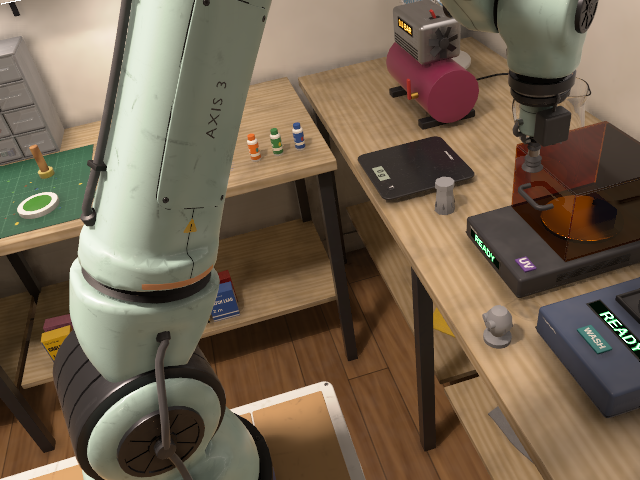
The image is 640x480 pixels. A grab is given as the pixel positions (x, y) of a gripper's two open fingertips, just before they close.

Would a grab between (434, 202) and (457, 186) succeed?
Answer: Yes

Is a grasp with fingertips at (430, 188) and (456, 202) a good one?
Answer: Yes

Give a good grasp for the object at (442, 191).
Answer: [[430, 194], [458, 194]]

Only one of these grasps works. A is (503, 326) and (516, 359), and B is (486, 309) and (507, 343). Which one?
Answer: B

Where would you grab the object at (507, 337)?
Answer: [[482, 330], [517, 324]]

